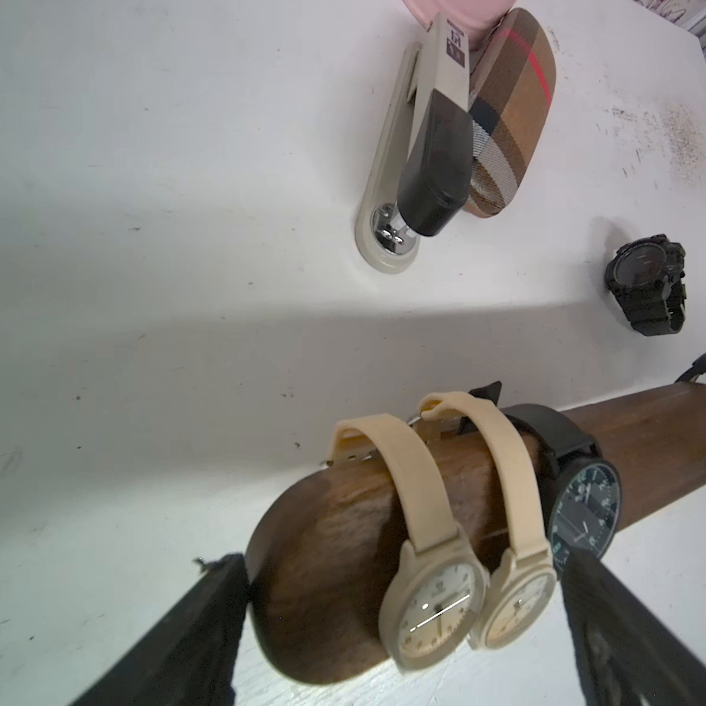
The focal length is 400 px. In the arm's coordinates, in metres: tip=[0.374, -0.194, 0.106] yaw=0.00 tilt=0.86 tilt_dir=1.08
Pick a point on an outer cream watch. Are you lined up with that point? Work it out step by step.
Outer cream watch: at (431, 604)
Going straight down, the gripper lands at: (407, 571)
Gap right in the picture ≈ 0.008 m
Gap up in the picture ≈ -0.009 m
Picture right, in the arm's axes = (cos(yaw), sin(yaw)) = (cos(0.00), sin(0.00)) = (1.000, 0.000)
Picture up, in the arm's axes = (-sin(yaw), cos(yaw)) = (0.000, 1.000)
Move = gap right · picture right + gap up · picture up = 0.008 · (1.000, 0.000) + (-0.009) · (0.000, 1.000) = (0.008, -0.009) m
Target = tip + move = (0.374, -0.194) + (0.008, -0.009) = (0.382, -0.203) m
Distance to move = √(0.008² + (-0.009)²) = 0.012 m
Lined up (within 0.02 m)? 0.012 < 0.02, so yes
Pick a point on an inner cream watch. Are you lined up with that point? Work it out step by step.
Inner cream watch: at (513, 607)
Going straight down, the gripper lands at: (407, 571)
Gap right in the picture ≈ 0.041 m
Gap up in the picture ≈ -0.016 m
Picture right, in the arm's axes = (cos(yaw), sin(yaw)) = (cos(0.00), sin(0.00)) = (1.000, 0.000)
Picture up, in the arm's axes = (-sin(yaw), cos(yaw)) = (0.000, 1.000)
Move = gap right · picture right + gap up · picture up = 0.041 · (1.000, 0.000) + (-0.016) · (0.000, 1.000) = (0.041, -0.016) m
Target = tip + move = (0.374, -0.194) + (0.041, -0.016) = (0.415, -0.210) m
Distance to move = √(0.041² + (-0.016)²) = 0.044 m
Lined up (within 0.02 m)? 0.044 ≥ 0.02, so no
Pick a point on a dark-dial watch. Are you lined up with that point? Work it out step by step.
Dark-dial watch: at (584, 507)
Going straight down, the gripper lands at: (407, 571)
Gap right in the picture ≈ 0.070 m
Gap up in the picture ≈ 0.009 m
Picture right, in the arm's axes = (cos(yaw), sin(yaw)) = (cos(0.00), sin(0.00)) = (1.000, 0.000)
Picture up, in the arm's axes = (-sin(yaw), cos(yaw)) = (0.000, 1.000)
Move = gap right · picture right + gap up · picture up = 0.070 · (1.000, 0.000) + 0.009 · (0.000, 1.000) = (0.070, 0.009) m
Target = tip + move = (0.374, -0.194) + (0.070, 0.009) = (0.444, -0.185) m
Distance to move = √(0.070² + 0.009²) = 0.071 m
Lined up (within 0.02 m)? 0.071 ≥ 0.02, so no
